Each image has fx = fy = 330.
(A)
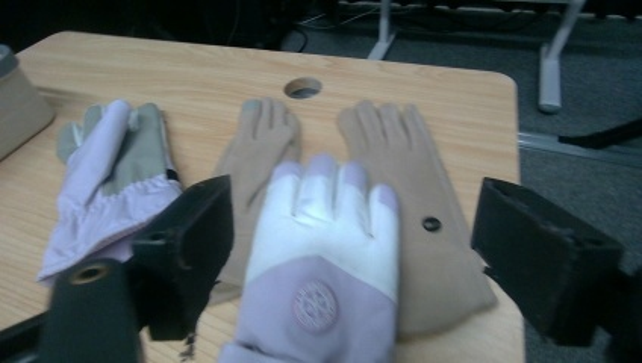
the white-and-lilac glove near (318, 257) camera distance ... 21.7 cm
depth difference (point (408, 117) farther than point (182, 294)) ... 27.5 cm
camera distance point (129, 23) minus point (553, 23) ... -45.0 cm
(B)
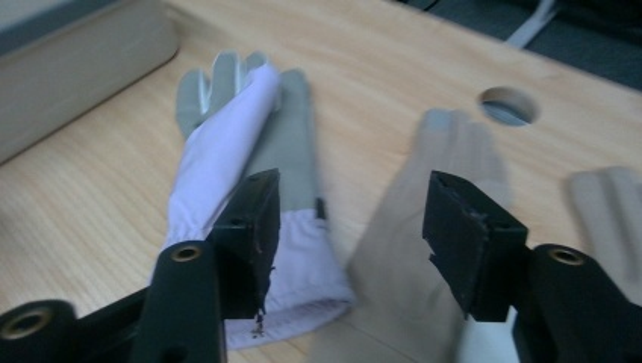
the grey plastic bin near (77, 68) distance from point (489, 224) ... 32.7 cm
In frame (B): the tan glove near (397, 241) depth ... 21.1 cm
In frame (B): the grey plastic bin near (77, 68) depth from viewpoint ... 27.0 cm
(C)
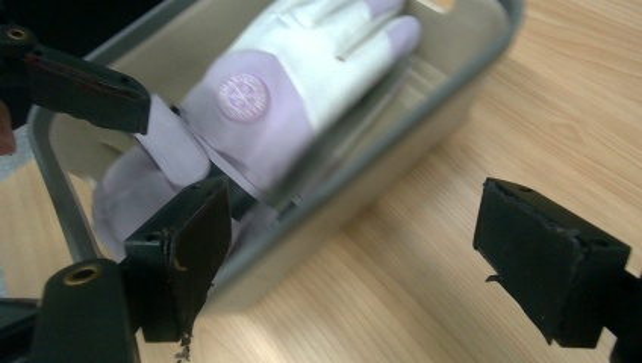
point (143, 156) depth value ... 19.7 cm
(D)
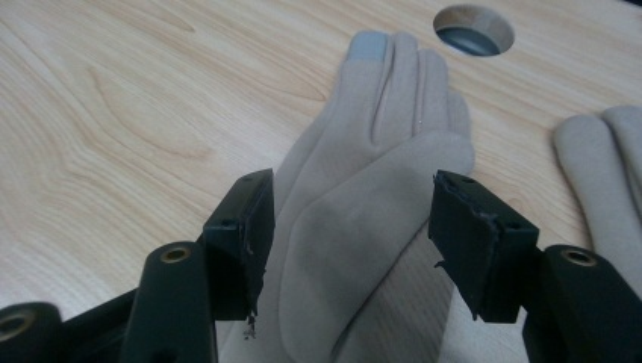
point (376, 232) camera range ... 11.0 cm
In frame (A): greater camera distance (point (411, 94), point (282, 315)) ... point (411, 94)
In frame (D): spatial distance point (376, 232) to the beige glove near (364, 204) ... 1.0 cm
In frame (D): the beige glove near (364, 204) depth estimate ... 11.4 cm
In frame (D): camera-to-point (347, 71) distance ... 16.9 cm
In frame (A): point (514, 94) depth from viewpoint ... 37.6 cm
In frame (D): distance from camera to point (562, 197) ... 15.0 cm
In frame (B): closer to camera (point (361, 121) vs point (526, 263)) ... point (526, 263)
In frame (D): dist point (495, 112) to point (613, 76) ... 8.0 cm
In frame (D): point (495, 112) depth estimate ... 17.3 cm
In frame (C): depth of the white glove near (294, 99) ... 19.4 cm
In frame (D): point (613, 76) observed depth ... 18.7 cm
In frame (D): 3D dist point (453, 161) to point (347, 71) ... 7.4 cm
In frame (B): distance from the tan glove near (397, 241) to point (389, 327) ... 5.2 cm
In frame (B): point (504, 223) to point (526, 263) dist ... 1.0 cm
